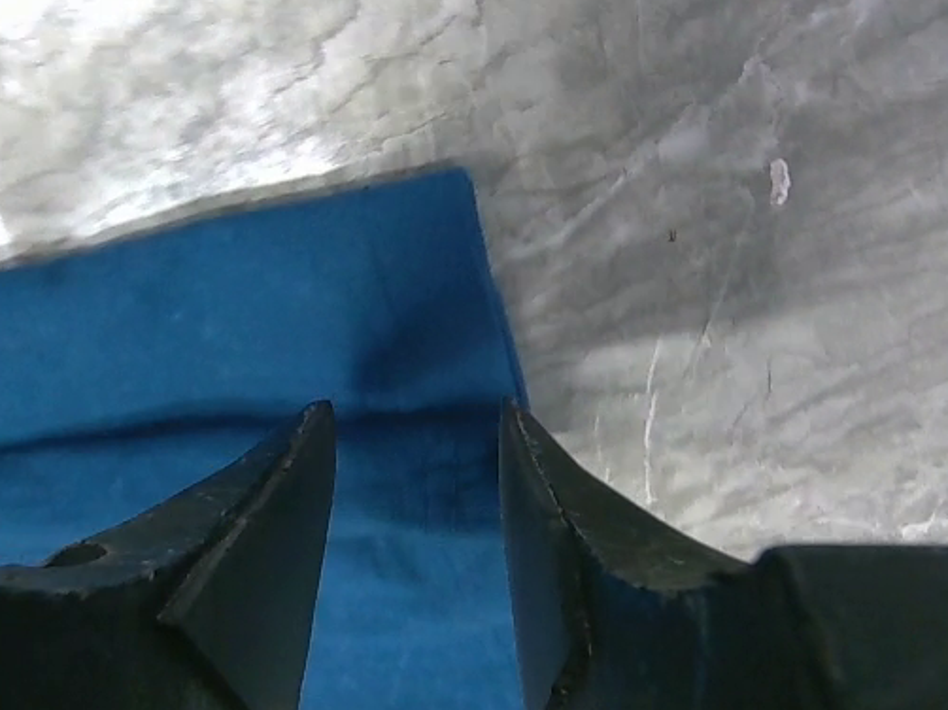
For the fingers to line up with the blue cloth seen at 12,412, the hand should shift 0.096 metres left.
